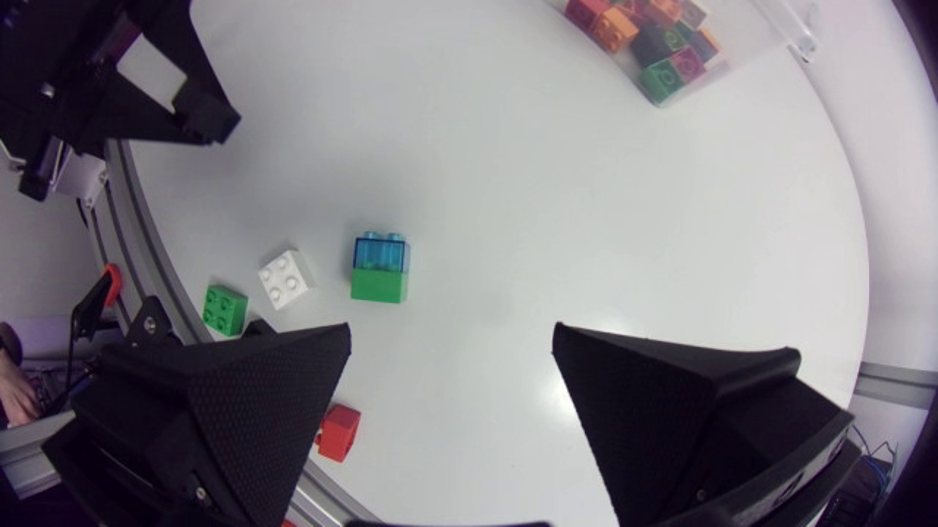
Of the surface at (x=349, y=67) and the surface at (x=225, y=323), the surface at (x=349, y=67) is lower.
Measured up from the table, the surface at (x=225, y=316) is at 19mm.
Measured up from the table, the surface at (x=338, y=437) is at 31mm.
